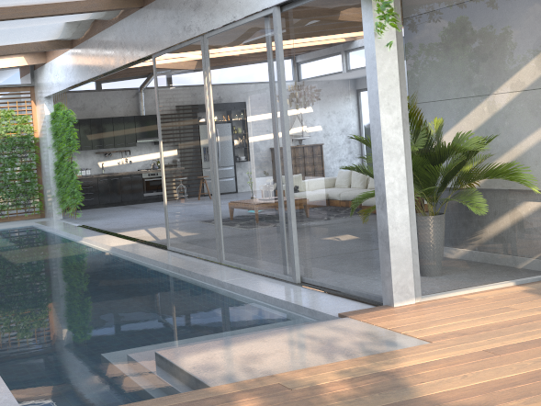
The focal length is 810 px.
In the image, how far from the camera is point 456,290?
7039 millimetres

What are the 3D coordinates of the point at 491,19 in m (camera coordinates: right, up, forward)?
(1.89, 1.58, 7.12)

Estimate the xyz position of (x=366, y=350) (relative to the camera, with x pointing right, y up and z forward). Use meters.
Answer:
(0.62, -0.96, 5.46)

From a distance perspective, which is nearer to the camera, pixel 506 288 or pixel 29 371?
pixel 29 371

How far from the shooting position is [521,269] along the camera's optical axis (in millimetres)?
7355

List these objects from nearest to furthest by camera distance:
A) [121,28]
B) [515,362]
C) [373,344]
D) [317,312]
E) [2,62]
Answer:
1. [515,362]
2. [373,344]
3. [317,312]
4. [121,28]
5. [2,62]

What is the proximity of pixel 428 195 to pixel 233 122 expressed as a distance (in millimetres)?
2864

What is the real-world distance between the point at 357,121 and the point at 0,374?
353cm

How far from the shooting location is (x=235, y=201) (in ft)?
30.2

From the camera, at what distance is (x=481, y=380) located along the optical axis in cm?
468

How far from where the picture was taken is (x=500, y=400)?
171 inches

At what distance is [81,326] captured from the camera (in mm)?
7054

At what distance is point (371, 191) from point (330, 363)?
214 cm

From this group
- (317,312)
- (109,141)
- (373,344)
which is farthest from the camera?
(109,141)

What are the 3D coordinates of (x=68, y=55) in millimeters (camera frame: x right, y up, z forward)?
(-3886, 2837, 15309)

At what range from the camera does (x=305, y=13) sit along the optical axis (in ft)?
24.9

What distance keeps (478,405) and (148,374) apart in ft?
7.24

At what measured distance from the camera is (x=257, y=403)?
4473mm

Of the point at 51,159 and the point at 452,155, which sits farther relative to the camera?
the point at 51,159

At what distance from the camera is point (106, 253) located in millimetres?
11843

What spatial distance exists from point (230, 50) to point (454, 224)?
331 centimetres

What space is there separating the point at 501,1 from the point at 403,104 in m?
1.40
